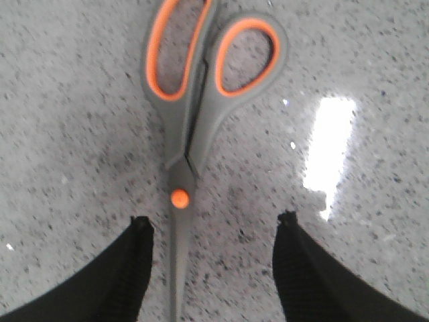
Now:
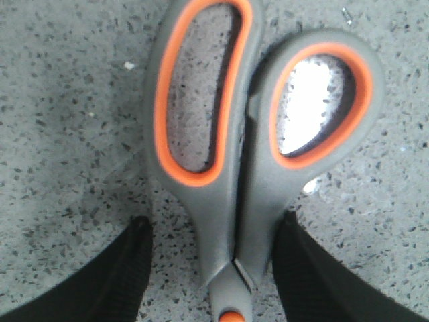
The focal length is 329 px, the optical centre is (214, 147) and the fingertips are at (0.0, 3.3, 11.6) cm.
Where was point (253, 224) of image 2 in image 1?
[200, 130]
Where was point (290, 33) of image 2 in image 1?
[234, 13]
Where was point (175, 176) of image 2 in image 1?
[156, 92]
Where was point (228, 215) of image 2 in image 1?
[185, 123]
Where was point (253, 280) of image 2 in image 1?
[197, 171]
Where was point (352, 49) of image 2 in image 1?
[270, 25]
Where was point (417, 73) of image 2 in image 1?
[313, 43]
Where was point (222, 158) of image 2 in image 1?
[185, 84]
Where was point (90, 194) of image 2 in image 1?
[103, 105]
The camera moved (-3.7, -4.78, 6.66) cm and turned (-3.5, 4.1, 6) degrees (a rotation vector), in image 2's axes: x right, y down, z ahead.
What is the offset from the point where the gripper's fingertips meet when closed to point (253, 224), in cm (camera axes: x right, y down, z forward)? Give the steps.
In image 1: (200, 130)
Lens distortion: small
Without the rotation = (200, 130) rotated by (3.5, -4.1, -6) degrees = (173, 112)
Parallax in y = 112 - 224 = -112 px
Pixels from centre = 112 - 147 = -35 px
Depth = (focal length × move down - pixels from centre × move ahead) / parallax = (329 × (-4.78) - (-35) × 6.66) / (-112) = (-1572.62 - (-233.1)) / (-112) = -1339.52 / (-112) = 12.0 cm
Right of the camera = (x - centre x) × depth / focal length = (253 - 214) × 12.0 / 329 = 1.4 cm
Down from the camera = (y - centre y) × depth / focal length = (224 - 147) × 12.0 / 329 = 2.8 cm
Offset = (right, down, depth) - fingertips = (1.4, 2.8, 12.0) - (0.0, 3.3, 11.6) = (1.4, -0.5, 0.4) cm
Between the fingers? maybe
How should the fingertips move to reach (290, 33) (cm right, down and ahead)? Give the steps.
In image 1: (234, 13)
Lens distortion: small
Without the rotation = (234, 13) rotated by (3.5, -4.1, -6) degrees = (195, -11)
Parallax in x = 195 - 290 = -95 px
Pixels from centre = 195 - 214 = -19 px
Depth = (focal length × move right - pixels from centre × move ahead) / parallax = (329 × (-3.7) - (-19) × 6.66) / (-95) = (-1217.3 - (-126.54)) / (-95) = -1090.76 / (-95) = 11.5 cm
Right of the camera = (x - centre x) × depth / focal length = (290 - 214) × 11.5 / 329 = 2.7 cm
Down from the camera = (y - centre y) × depth / focal length = (33 - 147) × 11.5 / 329 = -4.0 cm
Offset = (right, down, depth) - fingertips = (2.7, -4.0, 11.5) - (0.0, 3.3, 11.6) = (2.7, -7.3, -0.1) cm
Between the fingers? no
